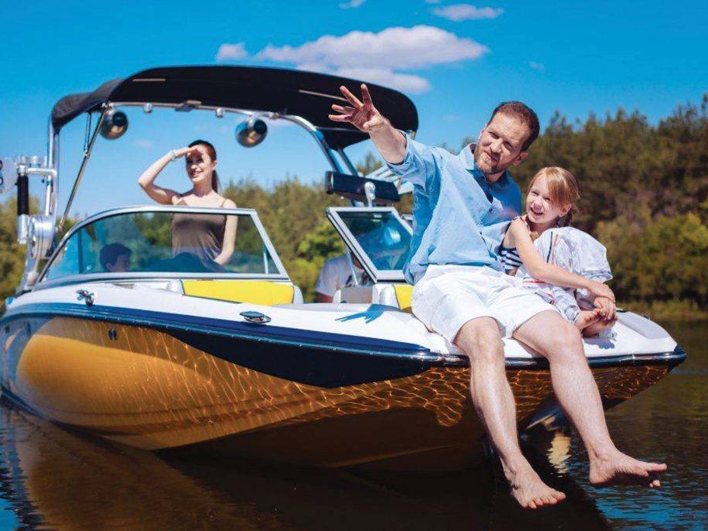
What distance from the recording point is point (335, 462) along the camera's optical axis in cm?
450

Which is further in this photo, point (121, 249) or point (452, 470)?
point (121, 249)

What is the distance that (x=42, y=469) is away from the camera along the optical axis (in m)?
4.87

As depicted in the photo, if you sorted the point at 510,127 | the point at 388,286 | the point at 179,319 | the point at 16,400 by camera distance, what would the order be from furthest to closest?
the point at 16,400, the point at 388,286, the point at 179,319, the point at 510,127

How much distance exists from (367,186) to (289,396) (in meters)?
2.62

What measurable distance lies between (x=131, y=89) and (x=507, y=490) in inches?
162

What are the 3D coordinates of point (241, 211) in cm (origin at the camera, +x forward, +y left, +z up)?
(617, 77, 37)

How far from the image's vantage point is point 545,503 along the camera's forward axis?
301 centimetres

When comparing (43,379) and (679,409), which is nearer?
(43,379)

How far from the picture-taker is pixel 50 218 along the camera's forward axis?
6860 mm

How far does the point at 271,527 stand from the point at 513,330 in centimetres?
127

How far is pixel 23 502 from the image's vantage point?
4.14m

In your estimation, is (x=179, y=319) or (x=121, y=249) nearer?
(x=179, y=319)

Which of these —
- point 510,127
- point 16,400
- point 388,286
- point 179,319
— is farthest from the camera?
point 16,400

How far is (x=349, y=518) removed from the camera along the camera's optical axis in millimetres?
3848

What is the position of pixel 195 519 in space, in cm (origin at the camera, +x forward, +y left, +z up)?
(382, 67, -108)

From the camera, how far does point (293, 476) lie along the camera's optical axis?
15.0 feet

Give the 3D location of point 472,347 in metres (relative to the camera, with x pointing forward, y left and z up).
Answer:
(3.37, -0.44, -0.31)

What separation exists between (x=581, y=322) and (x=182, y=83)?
4.20 meters

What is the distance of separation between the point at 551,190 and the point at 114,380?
8.36ft

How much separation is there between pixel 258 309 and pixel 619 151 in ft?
137

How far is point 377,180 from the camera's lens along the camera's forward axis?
651 cm

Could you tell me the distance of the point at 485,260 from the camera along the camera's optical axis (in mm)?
3747
